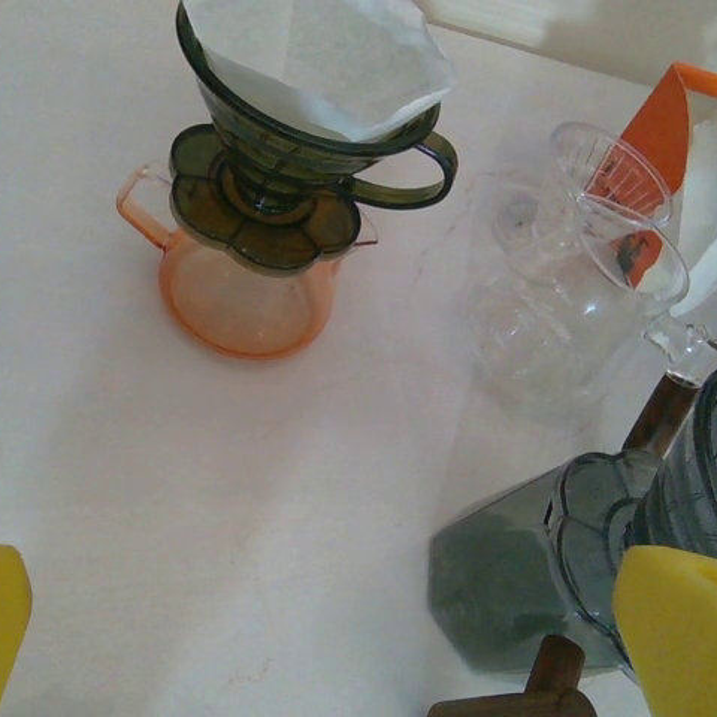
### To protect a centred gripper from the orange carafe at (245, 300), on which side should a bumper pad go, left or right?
left

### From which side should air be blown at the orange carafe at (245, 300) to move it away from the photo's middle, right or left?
right

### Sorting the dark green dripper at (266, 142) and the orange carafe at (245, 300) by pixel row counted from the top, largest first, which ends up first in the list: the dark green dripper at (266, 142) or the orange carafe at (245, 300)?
the orange carafe

